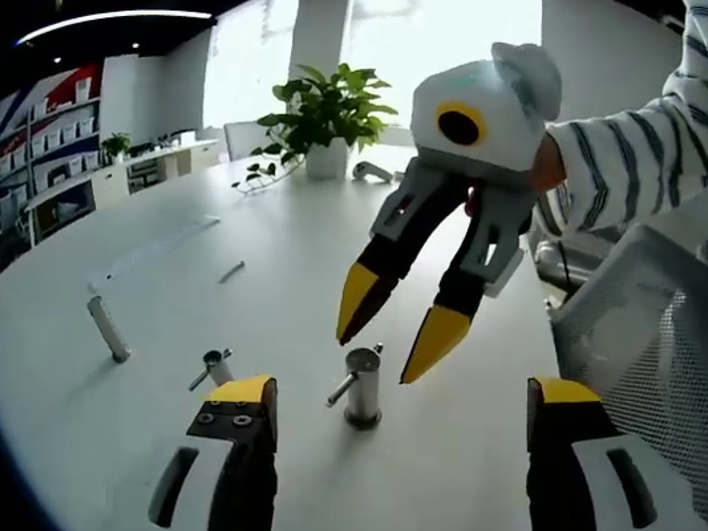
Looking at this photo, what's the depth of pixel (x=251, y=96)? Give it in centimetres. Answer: 287.3 centimetres, roughly.
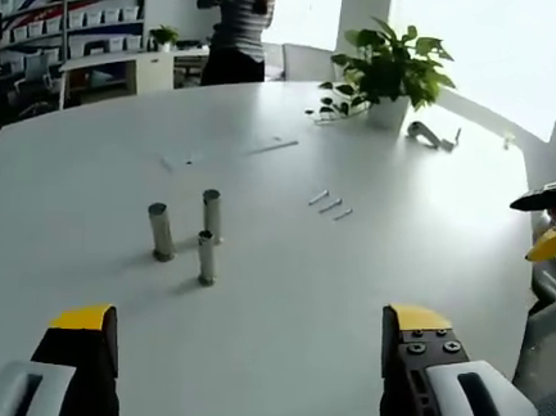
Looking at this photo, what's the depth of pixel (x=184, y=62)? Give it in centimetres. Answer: 376.2 centimetres, roughly.
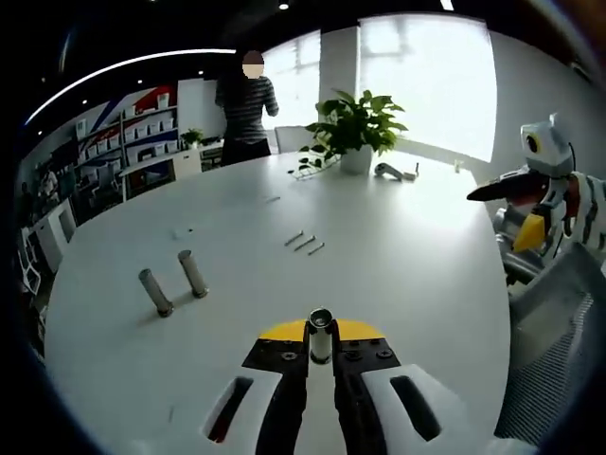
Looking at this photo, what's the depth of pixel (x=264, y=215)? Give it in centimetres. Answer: 43.8 centimetres, roughly.
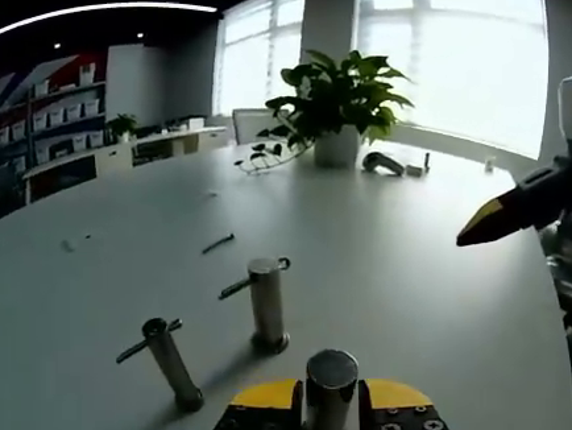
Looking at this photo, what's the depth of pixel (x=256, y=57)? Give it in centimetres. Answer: 329.5 centimetres, roughly.
